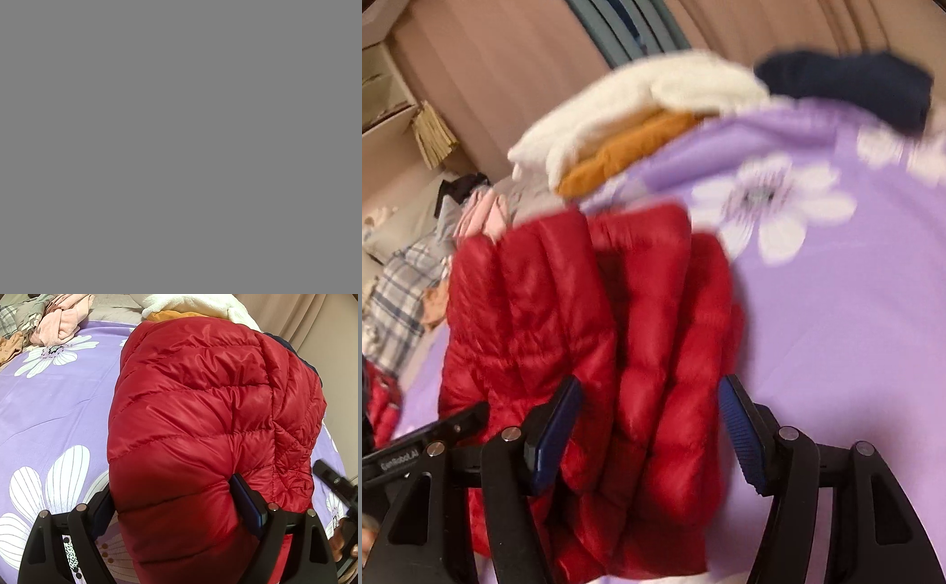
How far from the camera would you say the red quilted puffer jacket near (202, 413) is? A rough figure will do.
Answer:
About 9 cm.
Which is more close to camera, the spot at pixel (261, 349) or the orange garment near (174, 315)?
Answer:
It's the spot at pixel (261, 349).
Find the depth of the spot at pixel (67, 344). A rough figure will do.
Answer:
28 cm or so.
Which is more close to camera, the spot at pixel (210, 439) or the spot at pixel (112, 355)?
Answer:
I'd say the spot at pixel (210, 439).
